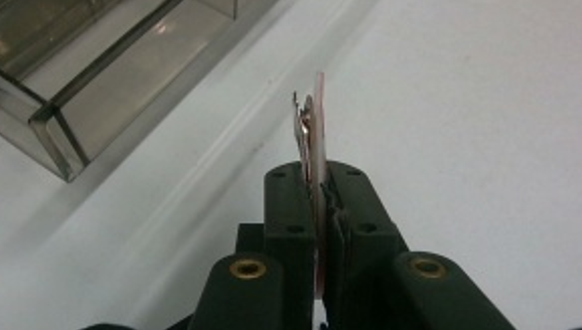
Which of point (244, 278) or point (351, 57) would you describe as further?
point (351, 57)

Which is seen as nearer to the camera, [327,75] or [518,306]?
[518,306]

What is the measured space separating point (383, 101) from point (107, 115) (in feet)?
0.36

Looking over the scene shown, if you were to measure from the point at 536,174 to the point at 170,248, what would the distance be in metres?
0.14

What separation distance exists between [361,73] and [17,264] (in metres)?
0.15

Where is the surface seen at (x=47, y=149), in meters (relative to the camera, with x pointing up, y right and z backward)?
(0.004, -0.059, -0.103)

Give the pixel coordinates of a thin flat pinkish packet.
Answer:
(311,129)

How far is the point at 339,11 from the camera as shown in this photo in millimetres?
209

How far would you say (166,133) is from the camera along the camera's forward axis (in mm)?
167

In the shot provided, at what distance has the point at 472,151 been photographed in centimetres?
17.5

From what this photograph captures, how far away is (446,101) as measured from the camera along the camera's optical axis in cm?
18.6

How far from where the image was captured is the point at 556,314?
144mm

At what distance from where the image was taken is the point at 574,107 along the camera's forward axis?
0.19 meters

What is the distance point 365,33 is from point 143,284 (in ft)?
0.47

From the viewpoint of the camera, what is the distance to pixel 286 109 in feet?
0.58

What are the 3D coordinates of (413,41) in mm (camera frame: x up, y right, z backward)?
(56, 55, -203)

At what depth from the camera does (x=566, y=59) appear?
20.5 centimetres

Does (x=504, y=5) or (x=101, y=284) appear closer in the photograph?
(x=101, y=284)
